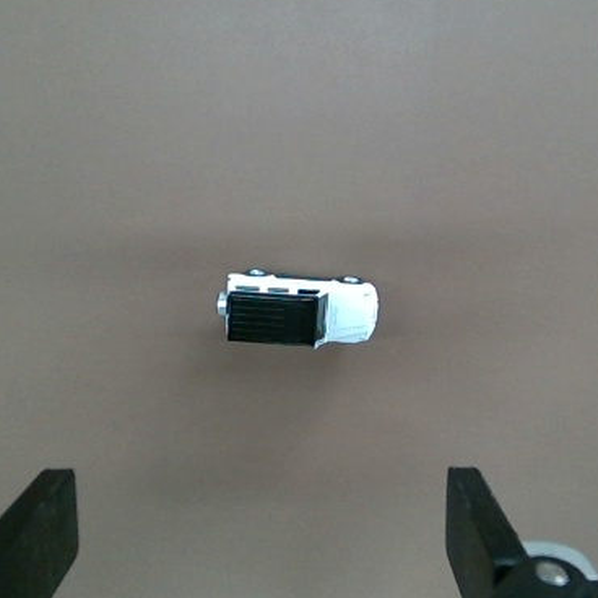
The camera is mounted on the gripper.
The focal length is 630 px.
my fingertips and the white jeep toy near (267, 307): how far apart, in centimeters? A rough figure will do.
The fingertips are 33 cm from the white jeep toy near (267, 307).
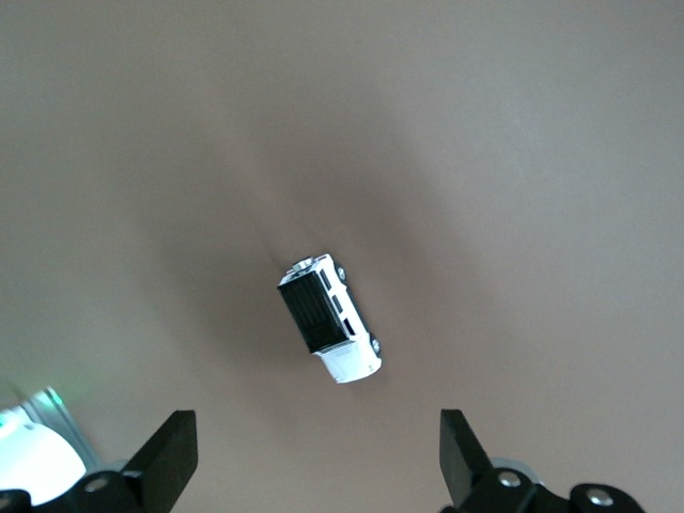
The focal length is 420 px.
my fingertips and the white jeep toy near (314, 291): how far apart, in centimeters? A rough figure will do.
The fingertips are 21 cm from the white jeep toy near (314, 291).
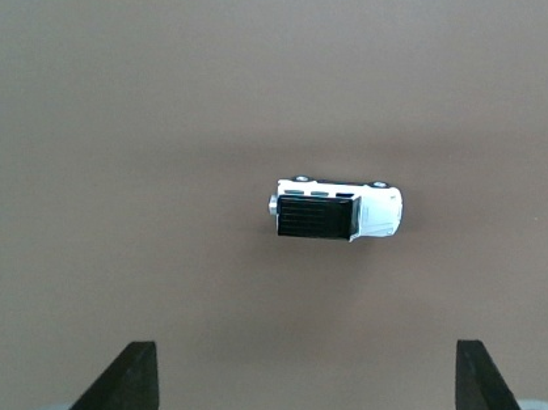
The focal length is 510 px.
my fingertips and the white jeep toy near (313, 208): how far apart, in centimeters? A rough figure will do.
The fingertips are 32 cm from the white jeep toy near (313, 208).
